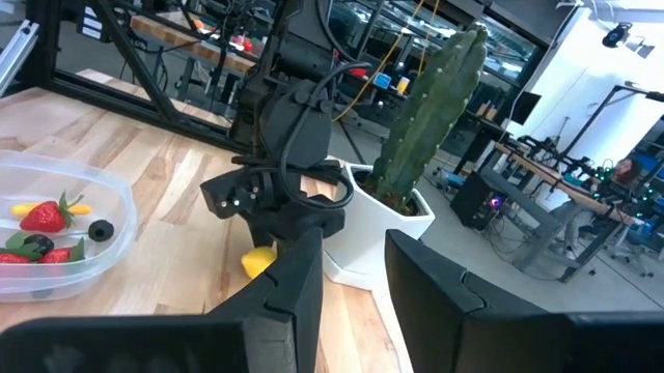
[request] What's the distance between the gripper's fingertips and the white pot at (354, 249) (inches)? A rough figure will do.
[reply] 14 inches
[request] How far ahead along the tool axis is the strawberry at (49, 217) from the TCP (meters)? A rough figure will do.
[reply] 0.19 meters
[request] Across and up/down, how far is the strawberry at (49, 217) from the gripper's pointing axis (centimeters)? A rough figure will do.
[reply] 28 centimeters left, 9 centimeters down
